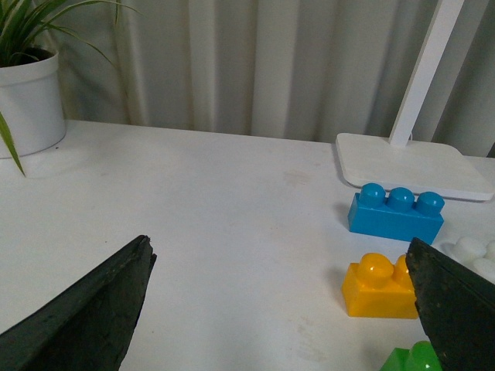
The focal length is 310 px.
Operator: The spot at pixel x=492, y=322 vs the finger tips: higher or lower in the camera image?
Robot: lower
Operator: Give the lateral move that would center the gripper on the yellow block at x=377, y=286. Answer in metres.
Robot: 0.101 m to the right
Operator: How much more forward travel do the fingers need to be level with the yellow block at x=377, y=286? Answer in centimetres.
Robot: 10.8 cm
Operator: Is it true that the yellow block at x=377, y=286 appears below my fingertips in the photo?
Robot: yes
